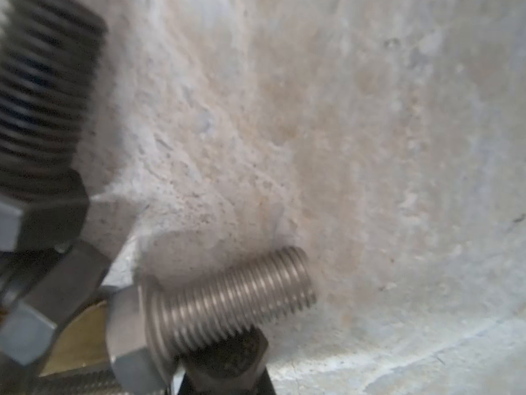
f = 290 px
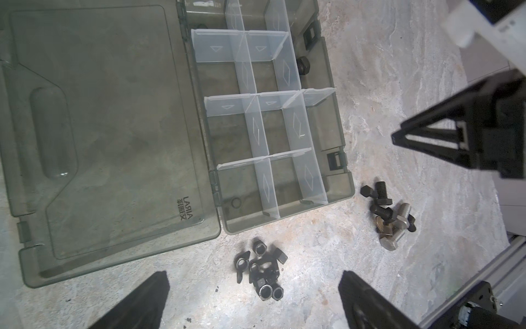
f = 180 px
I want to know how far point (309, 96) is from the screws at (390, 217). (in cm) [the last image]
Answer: 25.1
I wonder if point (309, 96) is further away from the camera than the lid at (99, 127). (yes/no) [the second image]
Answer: Yes.
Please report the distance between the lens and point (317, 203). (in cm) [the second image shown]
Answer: 25.8
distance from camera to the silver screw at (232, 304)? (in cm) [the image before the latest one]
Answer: 6.9
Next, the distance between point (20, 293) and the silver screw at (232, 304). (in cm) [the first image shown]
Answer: 4.6
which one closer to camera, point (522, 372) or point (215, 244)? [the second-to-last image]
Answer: point (215, 244)
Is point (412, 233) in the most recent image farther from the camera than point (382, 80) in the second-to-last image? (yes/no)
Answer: Yes.
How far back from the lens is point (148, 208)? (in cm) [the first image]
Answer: 7.0
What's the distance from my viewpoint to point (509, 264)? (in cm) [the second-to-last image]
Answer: 9.4
